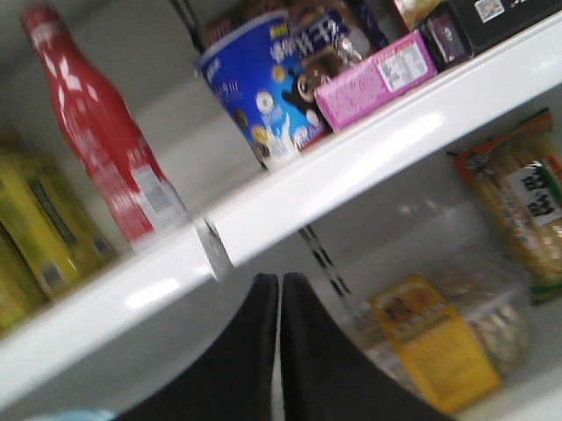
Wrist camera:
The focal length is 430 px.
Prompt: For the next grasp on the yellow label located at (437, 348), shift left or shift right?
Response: right

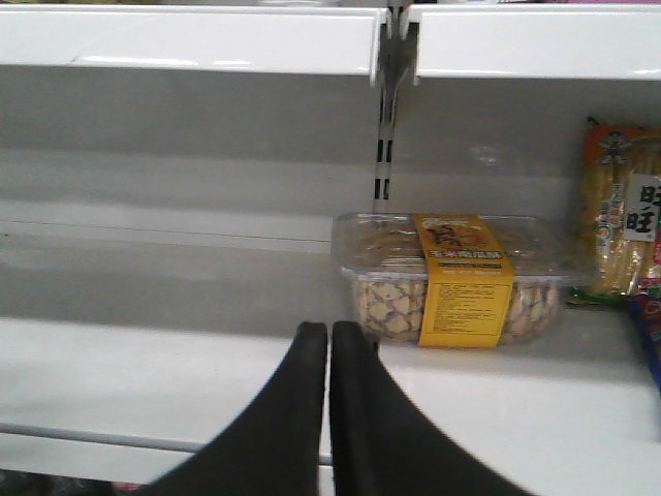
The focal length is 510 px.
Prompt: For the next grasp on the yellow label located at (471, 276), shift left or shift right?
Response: right

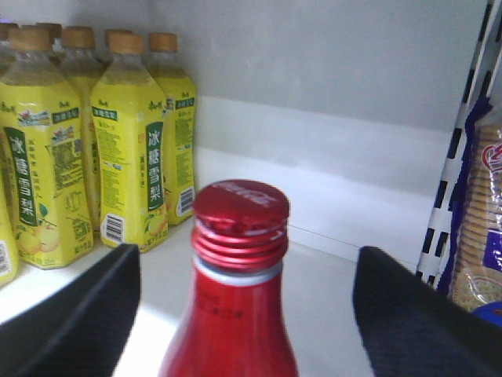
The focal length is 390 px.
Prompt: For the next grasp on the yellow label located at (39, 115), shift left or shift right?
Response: left

